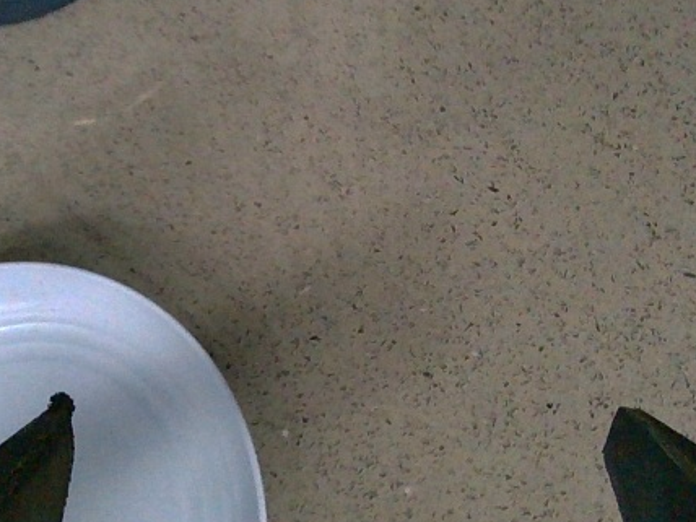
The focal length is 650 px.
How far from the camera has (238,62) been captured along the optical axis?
1.066 ft

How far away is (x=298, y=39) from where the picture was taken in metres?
0.328

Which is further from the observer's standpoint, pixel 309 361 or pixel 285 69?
pixel 285 69

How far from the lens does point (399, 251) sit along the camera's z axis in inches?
11.44

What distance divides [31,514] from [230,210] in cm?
22.6

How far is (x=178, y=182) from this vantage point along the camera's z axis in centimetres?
30.5

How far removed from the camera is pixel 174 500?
0.252 metres

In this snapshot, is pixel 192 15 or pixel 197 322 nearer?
pixel 197 322

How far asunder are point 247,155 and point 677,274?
0.195 m

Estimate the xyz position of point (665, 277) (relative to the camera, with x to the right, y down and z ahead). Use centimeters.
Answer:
(13.2, 0.7, 28.4)

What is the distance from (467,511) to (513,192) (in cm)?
13.8

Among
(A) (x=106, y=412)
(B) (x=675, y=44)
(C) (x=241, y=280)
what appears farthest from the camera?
(B) (x=675, y=44)

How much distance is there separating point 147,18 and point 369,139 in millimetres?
139

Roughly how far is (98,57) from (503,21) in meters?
0.205

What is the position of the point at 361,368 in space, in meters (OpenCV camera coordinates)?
(0.005, 0.045, 0.275)

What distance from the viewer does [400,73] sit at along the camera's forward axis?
0.319 metres

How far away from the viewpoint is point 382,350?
27.7cm

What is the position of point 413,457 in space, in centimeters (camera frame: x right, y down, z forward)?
(2.6, 8.0, 26.3)

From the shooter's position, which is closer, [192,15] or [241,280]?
[241,280]

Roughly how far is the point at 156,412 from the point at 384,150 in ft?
0.512

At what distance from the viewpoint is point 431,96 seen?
31.5 centimetres

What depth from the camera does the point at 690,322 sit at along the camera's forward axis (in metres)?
0.278

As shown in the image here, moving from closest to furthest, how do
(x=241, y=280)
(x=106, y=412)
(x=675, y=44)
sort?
(x=106, y=412) → (x=241, y=280) → (x=675, y=44)
